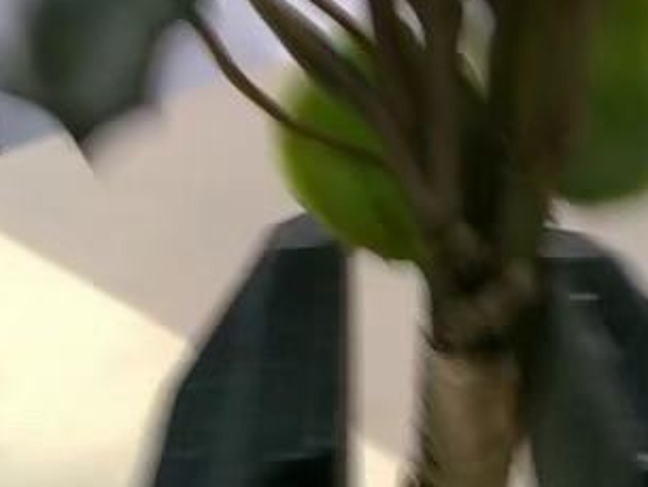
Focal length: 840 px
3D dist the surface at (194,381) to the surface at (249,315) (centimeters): 1
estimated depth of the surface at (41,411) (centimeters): 42
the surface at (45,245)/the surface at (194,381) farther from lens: surface at (45,245)
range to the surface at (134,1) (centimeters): 8
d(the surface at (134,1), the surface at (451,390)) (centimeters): 5
